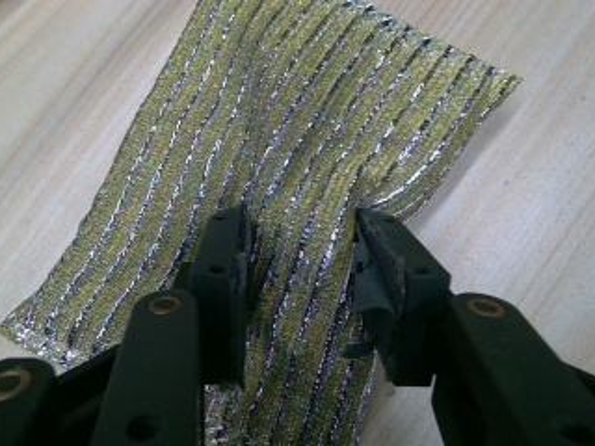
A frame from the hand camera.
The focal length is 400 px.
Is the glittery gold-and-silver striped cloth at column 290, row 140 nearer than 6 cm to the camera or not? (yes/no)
No
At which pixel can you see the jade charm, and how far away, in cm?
I can't see the jade charm here.
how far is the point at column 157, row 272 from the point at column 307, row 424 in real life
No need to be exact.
It's about 5 cm.
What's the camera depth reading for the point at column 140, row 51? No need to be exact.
The depth is 13 cm.
